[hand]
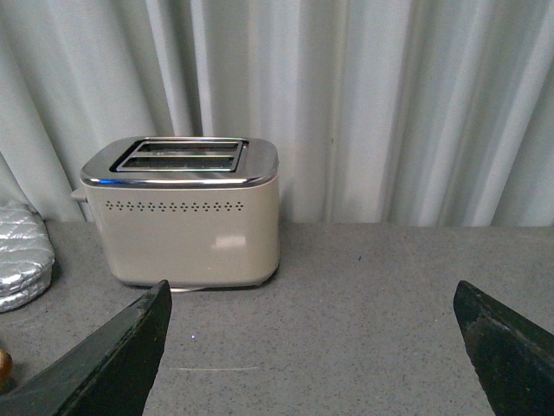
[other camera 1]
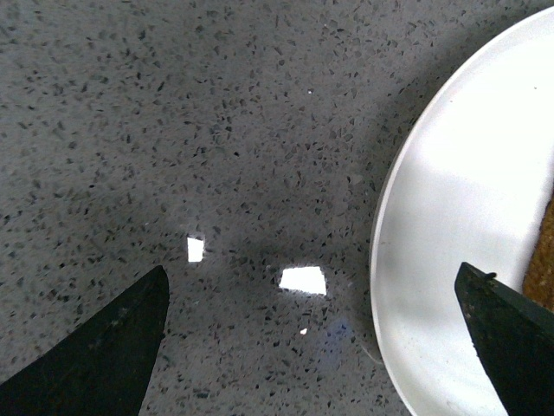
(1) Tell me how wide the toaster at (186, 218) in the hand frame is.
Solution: about 23.4 centimetres
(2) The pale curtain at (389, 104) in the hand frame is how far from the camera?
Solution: about 53.6 centimetres
